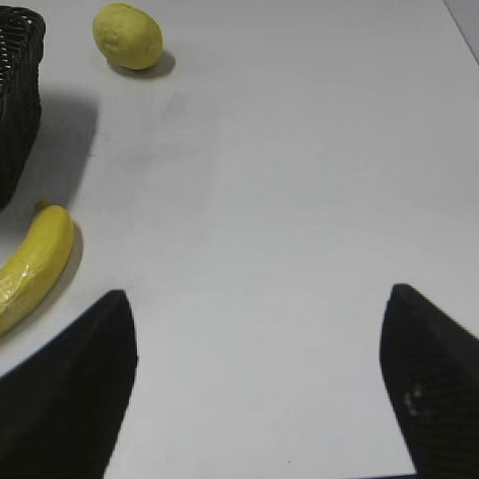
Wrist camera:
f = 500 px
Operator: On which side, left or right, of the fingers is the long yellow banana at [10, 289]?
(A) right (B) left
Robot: B
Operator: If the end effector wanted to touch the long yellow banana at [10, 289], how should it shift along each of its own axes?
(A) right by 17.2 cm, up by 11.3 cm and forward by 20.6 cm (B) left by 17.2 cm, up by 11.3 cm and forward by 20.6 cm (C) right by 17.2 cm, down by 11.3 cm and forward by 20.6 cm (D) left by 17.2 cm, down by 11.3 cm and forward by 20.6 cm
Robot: D
